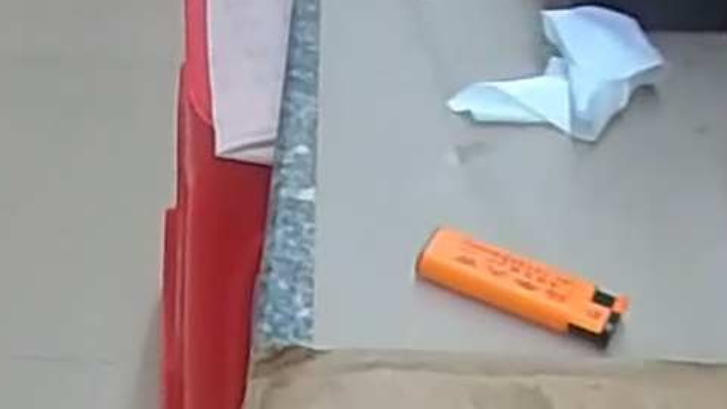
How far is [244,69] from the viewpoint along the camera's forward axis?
38.84 inches

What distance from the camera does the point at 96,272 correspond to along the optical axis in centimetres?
204.7

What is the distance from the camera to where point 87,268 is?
6.745 ft

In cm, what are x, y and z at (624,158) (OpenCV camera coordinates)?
(11.8, -2.0, 50.2)

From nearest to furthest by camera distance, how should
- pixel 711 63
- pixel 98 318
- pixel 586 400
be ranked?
pixel 586 400, pixel 711 63, pixel 98 318

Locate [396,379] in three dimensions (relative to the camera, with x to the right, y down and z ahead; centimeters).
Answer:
(1.2, 6.3, 38.8)

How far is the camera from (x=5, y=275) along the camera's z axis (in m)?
2.159

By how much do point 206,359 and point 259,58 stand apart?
34.7cm

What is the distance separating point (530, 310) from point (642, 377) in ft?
0.164

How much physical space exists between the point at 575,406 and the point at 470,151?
0.147 m

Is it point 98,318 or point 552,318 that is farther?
point 98,318

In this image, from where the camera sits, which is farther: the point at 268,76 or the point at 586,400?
the point at 268,76

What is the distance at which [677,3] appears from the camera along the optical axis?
627mm

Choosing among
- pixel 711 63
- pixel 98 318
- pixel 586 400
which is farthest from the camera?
pixel 98 318

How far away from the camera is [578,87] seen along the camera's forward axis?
1.655 feet

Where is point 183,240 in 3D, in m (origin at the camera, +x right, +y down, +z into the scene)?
(-0.187, 0.038, 1.108)

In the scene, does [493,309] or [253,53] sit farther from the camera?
[253,53]

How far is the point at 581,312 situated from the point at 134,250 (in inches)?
62.98

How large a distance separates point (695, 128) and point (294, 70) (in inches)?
7.52

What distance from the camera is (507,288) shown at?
0.425 meters

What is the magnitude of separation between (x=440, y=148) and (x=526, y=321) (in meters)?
0.112

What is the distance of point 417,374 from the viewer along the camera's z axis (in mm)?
391

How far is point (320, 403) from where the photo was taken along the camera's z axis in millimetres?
377
